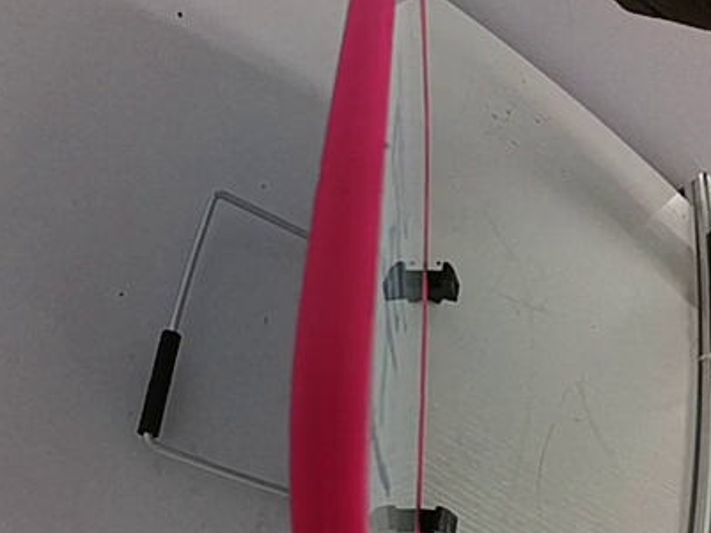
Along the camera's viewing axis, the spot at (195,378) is 30.3 centimeters out.
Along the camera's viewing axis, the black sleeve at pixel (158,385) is 28.6 centimeters out.
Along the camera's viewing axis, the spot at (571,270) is 49.6 centimeters out.
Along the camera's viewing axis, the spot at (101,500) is 25.0 centimeters out.
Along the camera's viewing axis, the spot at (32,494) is 23.6 centimeters out.
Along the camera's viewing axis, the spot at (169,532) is 25.7 centimeters out.
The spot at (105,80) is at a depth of 37.1 centimeters.
